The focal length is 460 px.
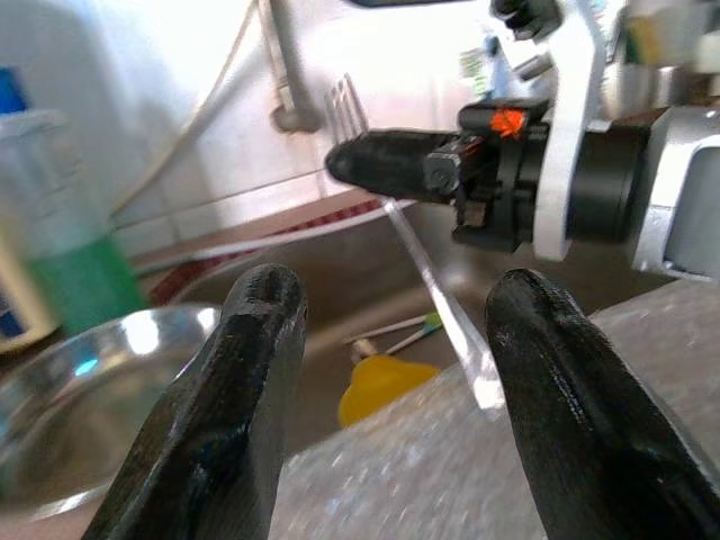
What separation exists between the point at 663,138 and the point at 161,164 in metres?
0.47

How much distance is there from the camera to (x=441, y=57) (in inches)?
24.30

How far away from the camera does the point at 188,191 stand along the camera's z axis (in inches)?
20.23

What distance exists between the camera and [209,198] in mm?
528

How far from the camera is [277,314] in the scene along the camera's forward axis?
79 millimetres

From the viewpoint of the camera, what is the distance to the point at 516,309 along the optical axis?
8.9cm

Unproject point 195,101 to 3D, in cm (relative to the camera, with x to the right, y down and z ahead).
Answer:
(-18.2, -18.3, 48.6)

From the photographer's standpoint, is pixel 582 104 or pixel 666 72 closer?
pixel 582 104

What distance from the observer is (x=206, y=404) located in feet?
0.20

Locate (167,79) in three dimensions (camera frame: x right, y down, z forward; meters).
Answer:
(-0.205, -0.200, 0.467)

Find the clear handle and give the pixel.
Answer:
(443,308)

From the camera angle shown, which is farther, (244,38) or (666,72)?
(666,72)

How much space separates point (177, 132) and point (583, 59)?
44.3 centimetres

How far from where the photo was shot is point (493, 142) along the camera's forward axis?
6.95 inches

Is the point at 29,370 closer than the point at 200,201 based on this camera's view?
Yes

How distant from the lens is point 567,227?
17.1cm

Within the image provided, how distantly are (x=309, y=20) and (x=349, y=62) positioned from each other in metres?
0.07

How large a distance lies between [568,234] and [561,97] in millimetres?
51
